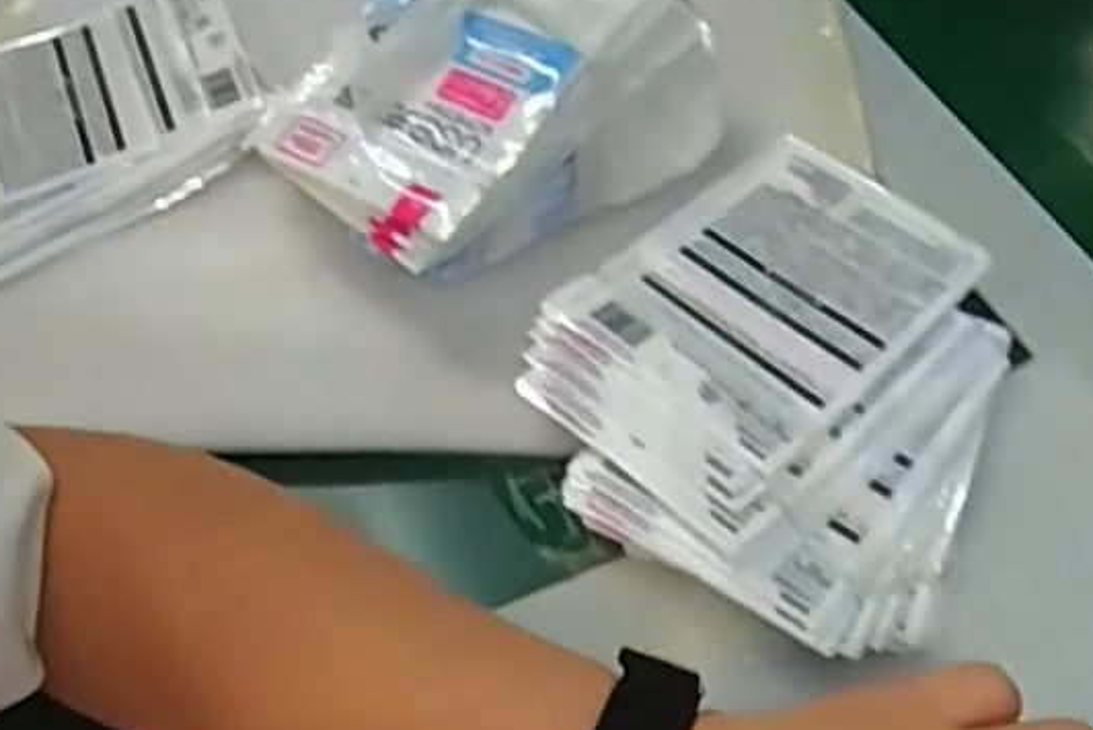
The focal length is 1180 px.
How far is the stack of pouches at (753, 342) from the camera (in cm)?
44.1
